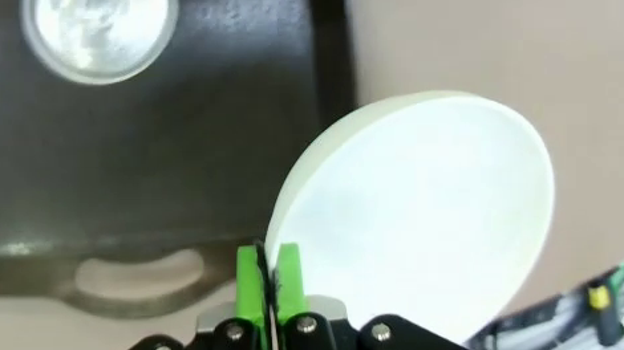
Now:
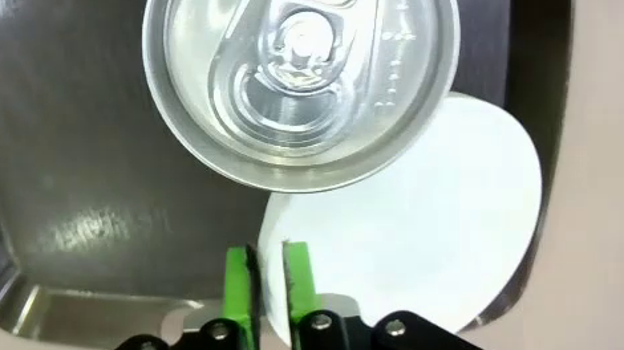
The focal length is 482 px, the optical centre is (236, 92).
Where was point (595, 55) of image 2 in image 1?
[391, 34]
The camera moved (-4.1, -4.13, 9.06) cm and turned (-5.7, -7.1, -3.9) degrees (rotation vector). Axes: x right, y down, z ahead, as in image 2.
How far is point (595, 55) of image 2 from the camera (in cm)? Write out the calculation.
Match in image 1: (391, 34)
Lens distortion: too large to triangulate
Depth: about 20.1 cm
